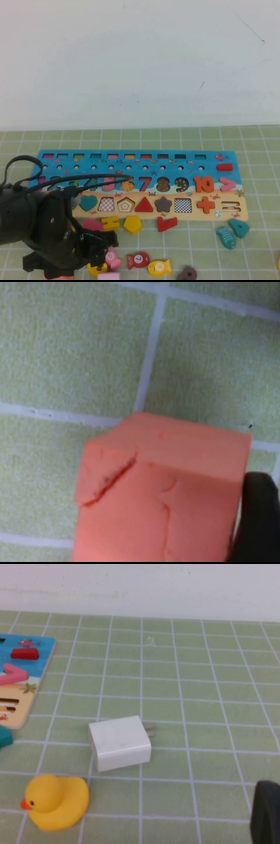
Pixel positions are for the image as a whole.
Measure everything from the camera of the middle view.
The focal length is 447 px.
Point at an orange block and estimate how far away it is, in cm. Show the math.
Pixel: (161, 491)
Edges: (77, 482), (237, 514)
Size in the image = sqrt((237 - 77)^2 + (514 - 482)^2) = 163 px
Physical size ≈ 3.5 cm
Depth = focal length * physical size / size in the image = 447 * 3.5 / 163 = 9.6 cm
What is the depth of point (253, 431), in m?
0.147
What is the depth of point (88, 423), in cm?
13.6
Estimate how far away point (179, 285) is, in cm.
13.3
